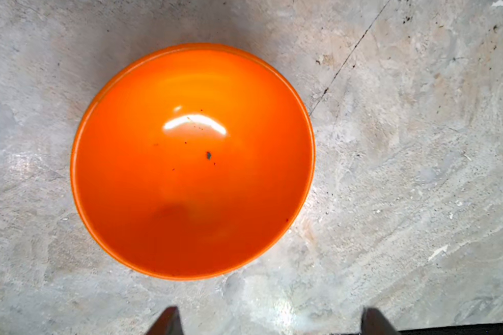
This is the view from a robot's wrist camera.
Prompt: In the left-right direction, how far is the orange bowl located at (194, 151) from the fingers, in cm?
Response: 4.4 centimetres to the left

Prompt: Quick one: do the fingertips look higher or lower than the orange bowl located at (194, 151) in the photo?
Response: lower

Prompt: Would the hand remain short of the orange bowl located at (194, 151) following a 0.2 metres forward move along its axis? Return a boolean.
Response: false

